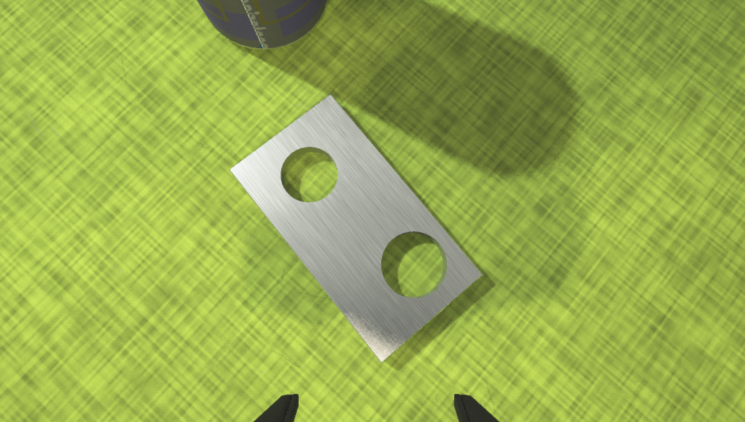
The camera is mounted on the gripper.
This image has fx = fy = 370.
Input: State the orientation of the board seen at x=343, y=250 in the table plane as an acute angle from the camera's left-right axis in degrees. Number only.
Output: 51
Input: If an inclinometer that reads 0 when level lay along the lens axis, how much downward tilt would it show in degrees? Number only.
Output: 81
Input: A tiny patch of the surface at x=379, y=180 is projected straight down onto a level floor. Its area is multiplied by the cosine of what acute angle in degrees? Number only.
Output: 0
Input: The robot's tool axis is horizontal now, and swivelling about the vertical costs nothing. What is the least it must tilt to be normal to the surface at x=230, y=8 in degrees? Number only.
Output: 0
